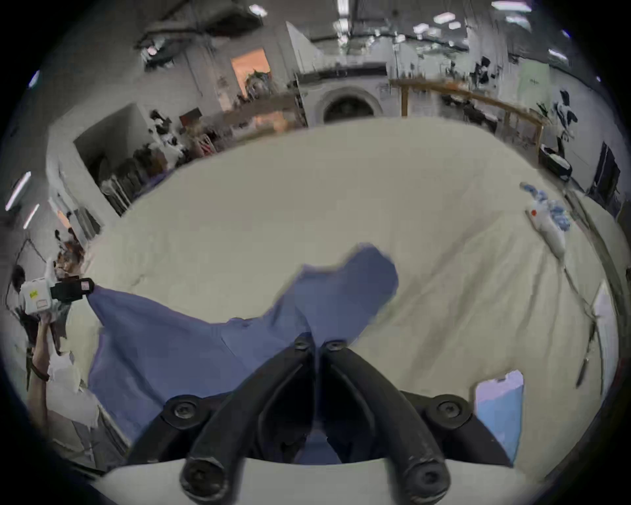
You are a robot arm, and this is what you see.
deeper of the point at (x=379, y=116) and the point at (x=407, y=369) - The point at (x=379, y=116)
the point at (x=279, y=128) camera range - 141.9 cm
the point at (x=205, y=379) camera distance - 17.4 cm
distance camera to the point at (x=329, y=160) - 44.6 cm
